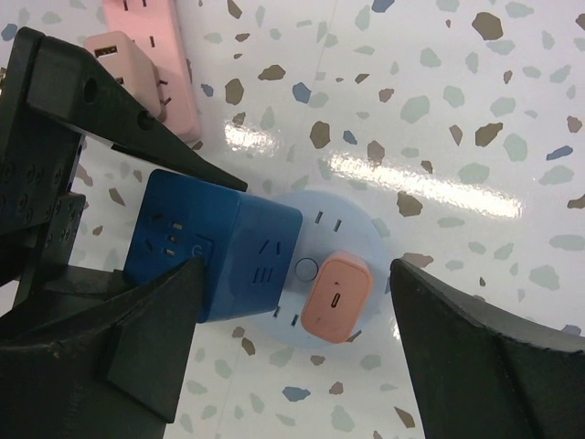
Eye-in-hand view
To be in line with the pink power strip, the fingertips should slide 10 centimeters to the left.
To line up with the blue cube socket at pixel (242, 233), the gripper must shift left.
